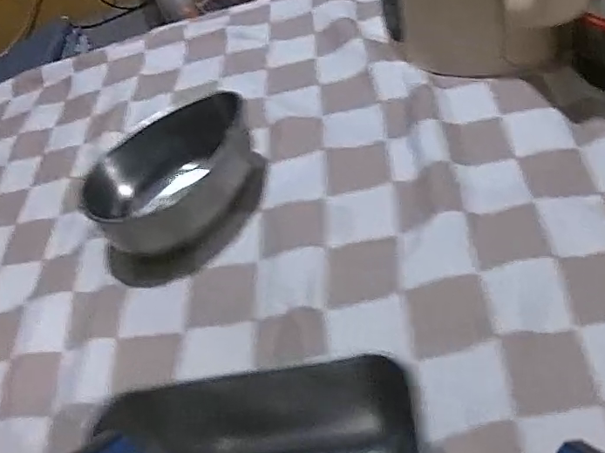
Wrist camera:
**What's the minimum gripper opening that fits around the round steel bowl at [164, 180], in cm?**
10.1 cm

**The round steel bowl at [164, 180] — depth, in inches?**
15.9 in

